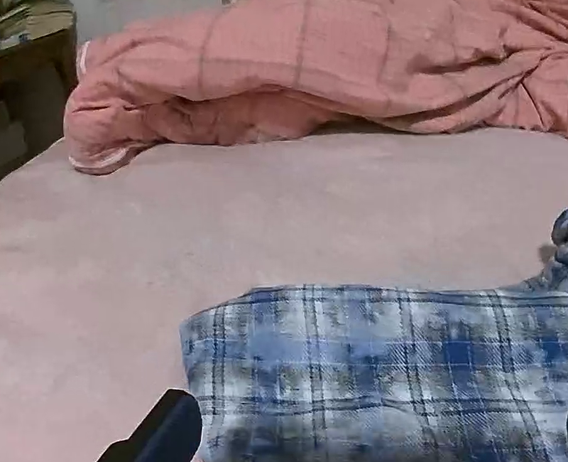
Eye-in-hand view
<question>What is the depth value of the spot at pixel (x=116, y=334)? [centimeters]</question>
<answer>Roughly 27.2 cm.</answer>
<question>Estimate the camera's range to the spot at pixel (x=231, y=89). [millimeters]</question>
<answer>About 501 mm from the camera.</answer>
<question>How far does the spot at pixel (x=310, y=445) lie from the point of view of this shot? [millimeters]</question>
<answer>I'd estimate 145 mm.</answer>
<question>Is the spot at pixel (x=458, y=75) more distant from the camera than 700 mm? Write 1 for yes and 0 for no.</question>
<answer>0</answer>
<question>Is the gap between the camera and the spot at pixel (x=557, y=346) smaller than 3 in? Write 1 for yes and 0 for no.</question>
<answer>0</answer>
